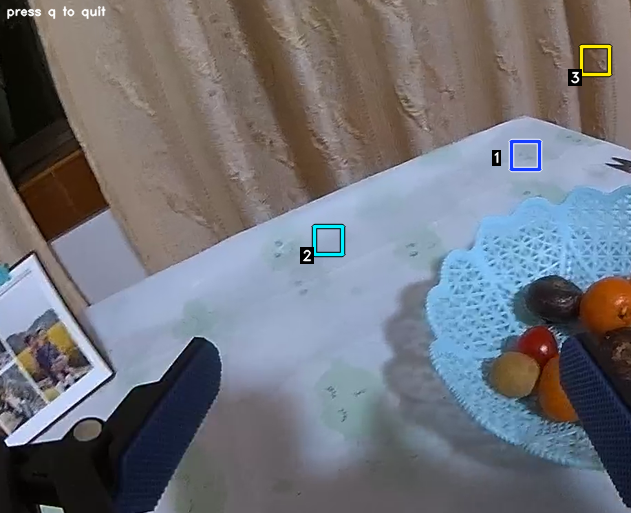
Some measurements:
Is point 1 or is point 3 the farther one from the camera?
point 3
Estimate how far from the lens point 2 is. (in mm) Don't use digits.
four hundred thirty-nine millimetres
